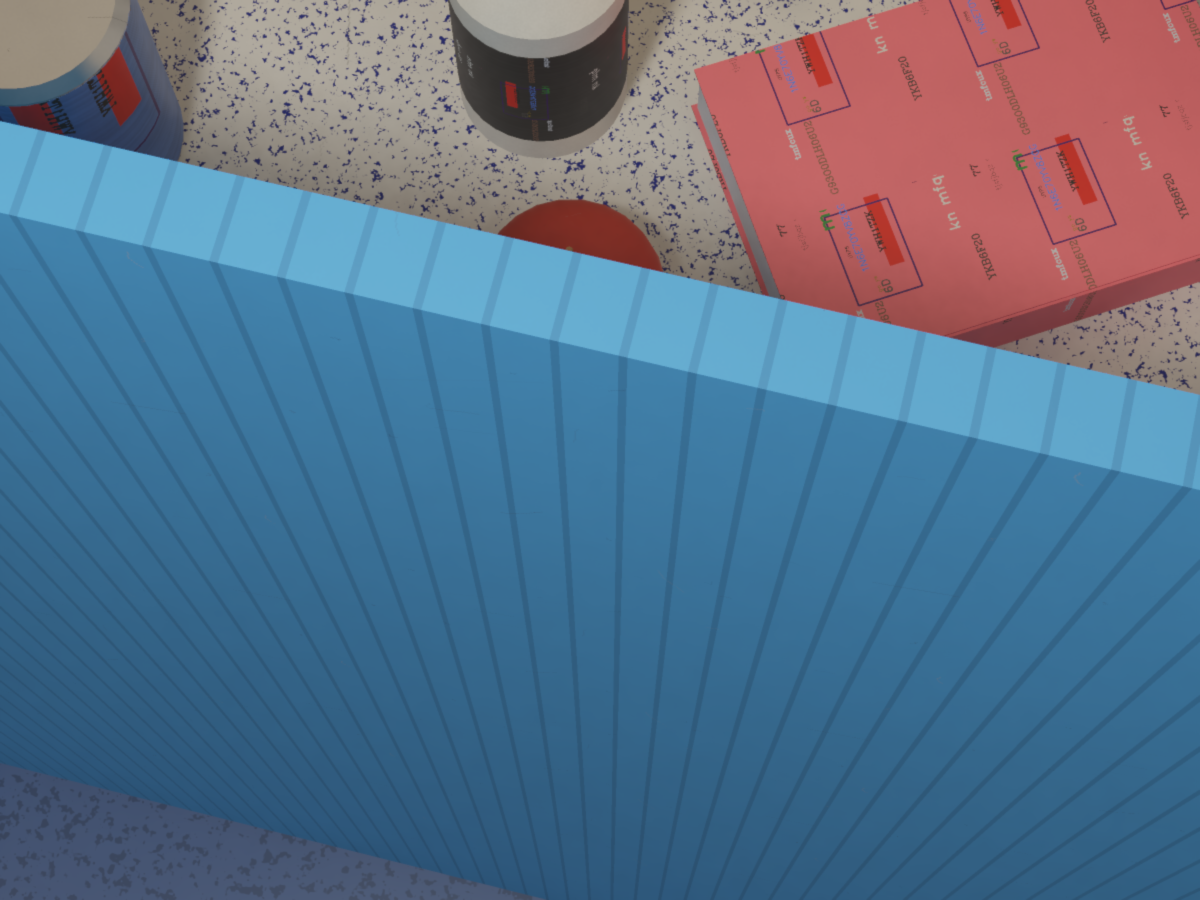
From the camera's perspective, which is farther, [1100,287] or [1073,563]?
[1100,287]

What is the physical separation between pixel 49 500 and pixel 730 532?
0.26 m

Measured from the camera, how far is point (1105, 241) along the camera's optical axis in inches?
32.16

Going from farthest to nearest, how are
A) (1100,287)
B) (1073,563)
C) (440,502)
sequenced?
1. (1100,287)
2. (440,502)
3. (1073,563)

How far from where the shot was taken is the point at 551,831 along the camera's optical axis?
46.72 inches

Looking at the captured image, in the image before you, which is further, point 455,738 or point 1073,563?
point 455,738

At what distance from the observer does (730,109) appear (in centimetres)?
83.3

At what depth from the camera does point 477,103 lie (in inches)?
33.07

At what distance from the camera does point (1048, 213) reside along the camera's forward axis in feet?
2.69

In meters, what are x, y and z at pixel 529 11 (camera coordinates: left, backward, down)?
(0.024, -0.764, -0.148)

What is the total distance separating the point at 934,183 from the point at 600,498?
0.991 ft

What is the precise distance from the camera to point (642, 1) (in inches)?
34.68

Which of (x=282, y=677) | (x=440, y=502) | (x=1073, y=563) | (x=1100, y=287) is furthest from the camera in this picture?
(x=282, y=677)

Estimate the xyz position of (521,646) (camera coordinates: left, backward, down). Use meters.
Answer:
(0.026, -0.763, 0.066)

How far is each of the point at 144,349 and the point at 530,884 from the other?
960mm

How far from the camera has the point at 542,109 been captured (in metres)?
0.82

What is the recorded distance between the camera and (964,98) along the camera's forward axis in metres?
0.83

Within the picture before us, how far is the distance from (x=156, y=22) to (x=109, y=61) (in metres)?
0.13

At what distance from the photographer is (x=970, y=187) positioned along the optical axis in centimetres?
82.3

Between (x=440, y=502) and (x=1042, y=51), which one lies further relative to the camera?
(x=1042, y=51)

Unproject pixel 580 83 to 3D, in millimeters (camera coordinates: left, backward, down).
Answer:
(7, -809, -131)

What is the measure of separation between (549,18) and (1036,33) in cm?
19.5

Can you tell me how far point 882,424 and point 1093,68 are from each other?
1.358 feet
